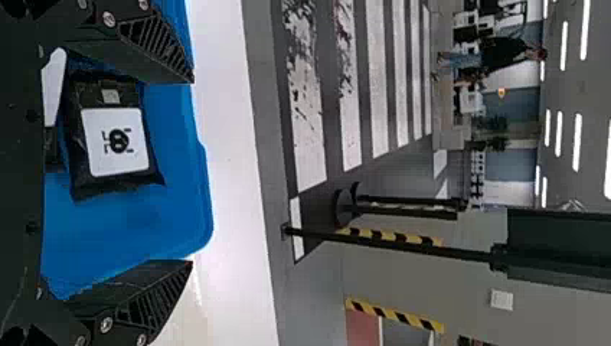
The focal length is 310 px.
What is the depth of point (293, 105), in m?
1.991
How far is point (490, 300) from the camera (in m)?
2.091
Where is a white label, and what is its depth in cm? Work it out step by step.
Pixel: (116, 139)
Edge pixels: (110, 108), (121, 174)
Span in pixels = sqrt((121 - 110)^2 + (174 - 108)^2) = 67 px
Real span: about 6.6 cm
Distance from the camera = focal length * real span / span in pixels = 310 * 6.6 / 67 = 30.5 cm
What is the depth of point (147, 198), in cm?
38.0
